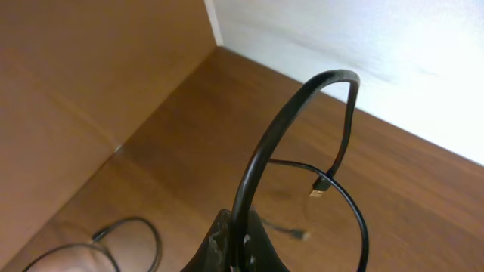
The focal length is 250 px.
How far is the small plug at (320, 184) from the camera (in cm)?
54.3
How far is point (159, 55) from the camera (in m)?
0.603
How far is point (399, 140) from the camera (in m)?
0.562
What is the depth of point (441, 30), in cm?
37.2
